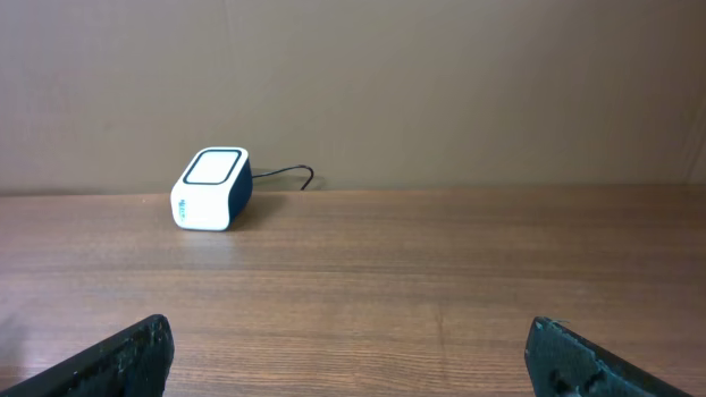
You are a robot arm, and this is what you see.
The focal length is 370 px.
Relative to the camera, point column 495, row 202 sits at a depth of 0.57 m.
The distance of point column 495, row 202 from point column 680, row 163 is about 0.32 m.
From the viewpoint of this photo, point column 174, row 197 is 0.51 m away.
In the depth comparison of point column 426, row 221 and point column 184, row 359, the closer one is point column 184, row 359.
